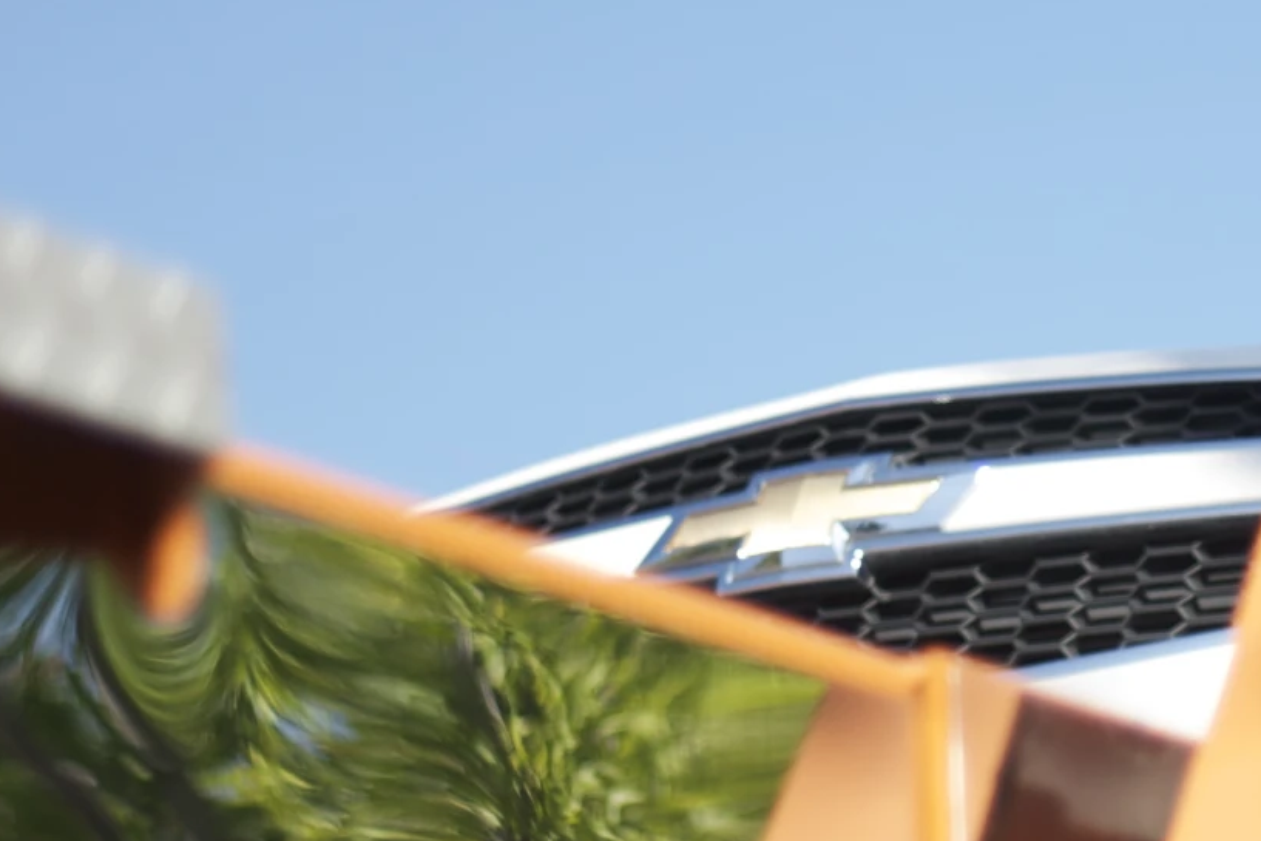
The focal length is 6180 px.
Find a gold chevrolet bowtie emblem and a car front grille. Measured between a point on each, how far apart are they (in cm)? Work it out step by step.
Gold chevrolet bowtie emblem: at (792, 517), depth ≈ 443.0 cm
Car front grille: at (991, 434), depth ≈ 456.5 cm
Gap in the image plane ≈ 15.5 cm
Depth gap = 456.5 − 443.0 = 13.5 cm
Distance = √(gap in the image plane² + depth gap²) = √(15.5² + 13.5²) = 20.6 cm
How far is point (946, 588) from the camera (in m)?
4.43
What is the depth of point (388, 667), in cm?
235.3
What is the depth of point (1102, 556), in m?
4.39
